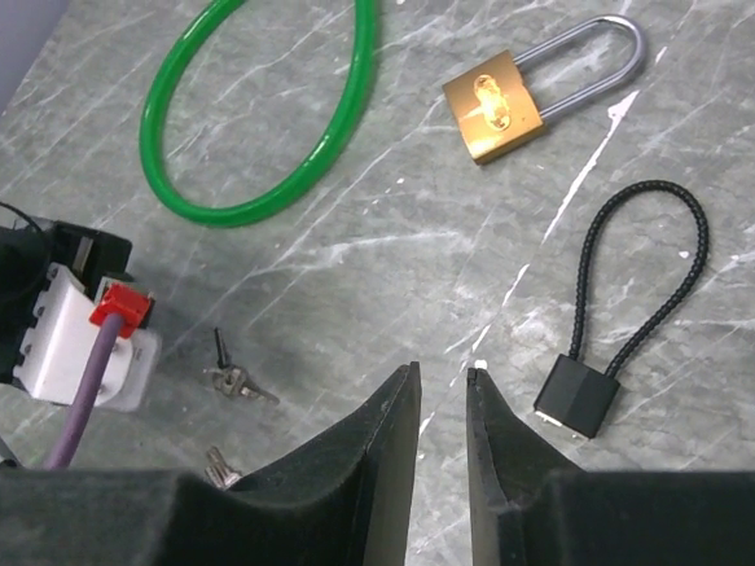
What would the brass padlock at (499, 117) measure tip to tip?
11.4 centimetres end to end.
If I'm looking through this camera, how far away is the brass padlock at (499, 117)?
That's 32.2 centimetres.
